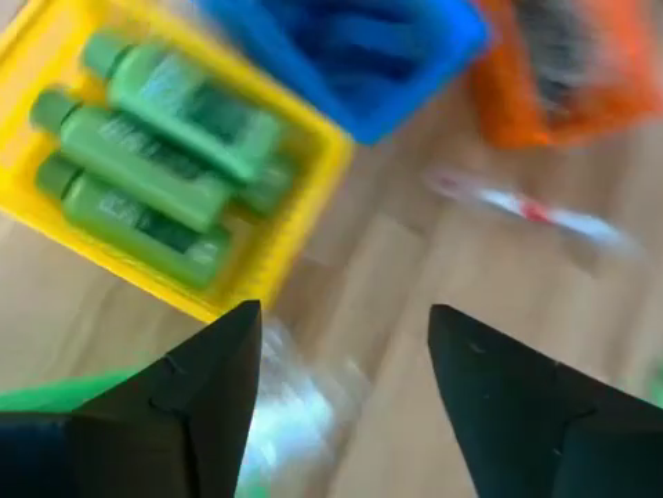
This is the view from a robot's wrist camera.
<question>Out of the spot at pixel (594, 338) and the spot at pixel (325, 235), which is closer in? Answer in a sentence.</question>
<answer>Of the spot at pixel (594, 338) and the spot at pixel (325, 235), nearest the camera position is the spot at pixel (325, 235).</answer>
<question>Work out how far the spot at pixel (626, 381) is from the spot at pixel (276, 314). Round it. Answer in a sentence.</question>
<answer>Measured in 3D, the distance from the spot at pixel (626, 381) to the spot at pixel (276, 314) is 25 cm.</answer>
<question>Guess how far the spot at pixel (326, 174) is from the lens. Round it. Answer in a sentence.</question>
<answer>The spot at pixel (326, 174) appears at a camera distance of 19 cm.</answer>
<question>What's the camera's distance to the spot at pixel (626, 381)? Round it. Answer in a sentence.</question>
<answer>From the viewpoint of this photo, the spot at pixel (626, 381) is 32 cm away.</answer>
